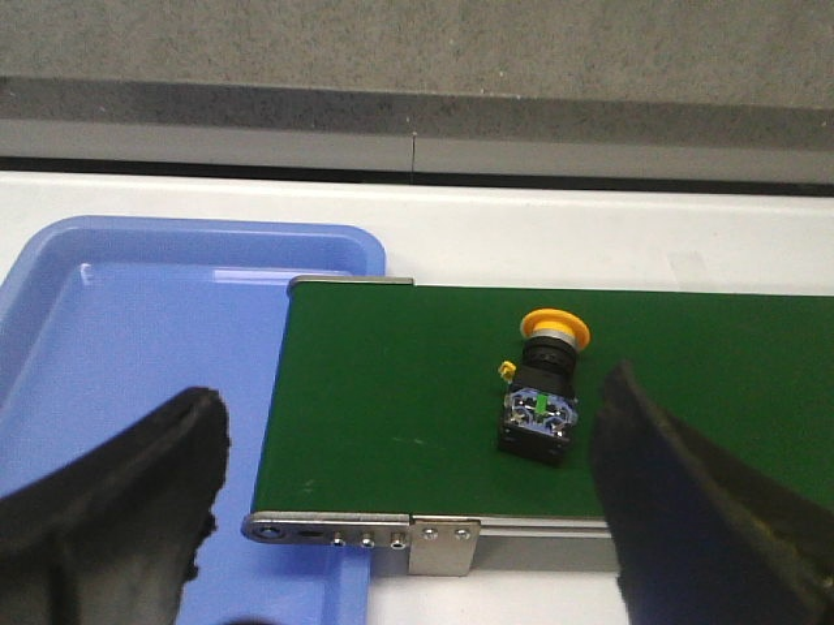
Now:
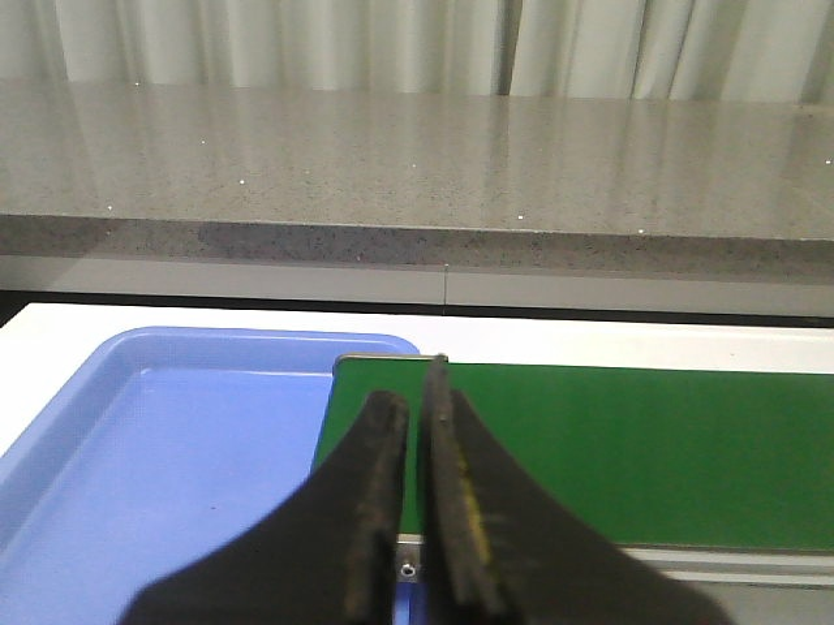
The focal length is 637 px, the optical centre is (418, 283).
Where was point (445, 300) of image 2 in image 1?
[412, 167]
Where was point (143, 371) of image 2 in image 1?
[82, 267]
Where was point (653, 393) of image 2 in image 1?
[631, 323]
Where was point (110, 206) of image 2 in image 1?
[8, 58]
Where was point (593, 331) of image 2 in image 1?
[573, 203]
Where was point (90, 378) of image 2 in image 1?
[20, 290]
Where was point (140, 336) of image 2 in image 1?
[70, 230]
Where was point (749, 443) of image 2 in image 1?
[724, 388]
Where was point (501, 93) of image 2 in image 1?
out of view
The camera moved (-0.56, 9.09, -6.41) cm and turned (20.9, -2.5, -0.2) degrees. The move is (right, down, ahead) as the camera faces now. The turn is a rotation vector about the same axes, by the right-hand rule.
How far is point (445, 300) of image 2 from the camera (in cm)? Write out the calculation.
In image 1: (412, 167)
Lens distortion: small
Without the rotation = (412, 167) rotated by (-20.9, 2.5, 0.2) degrees = (440, 402)
Shift in y = 402 - 300 = 102 px
Pixels from centre = 402 - 283 = 119 px
Depth = (focal length * move down - pixels from centre * move ahead) / shift = (637 * 9.09 - 119 * (-6.41)) / 102 = (5790.33 - (-762.79)) / 102 = 6553.12 / 102 = 64.2 cm
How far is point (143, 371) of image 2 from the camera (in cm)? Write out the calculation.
In image 1: (82, 267)
Lens distortion: small
Without the rotation = (82, 267) rotated by (-20.9, 2.5, 0.2) degrees = (98, 505)
Shift in y = 505 - 371 = 134 px
Pixels from centre = 505 - 283 = 222 px
Depth = (focal length * move down - pixels from centre * move ahead) / shift = (637 * 9.09 - 222 * (-6.41)) / 134 = (5790.33 - (-1423.02)) / 134 = 7213.35 / 134 = 53.8 cm
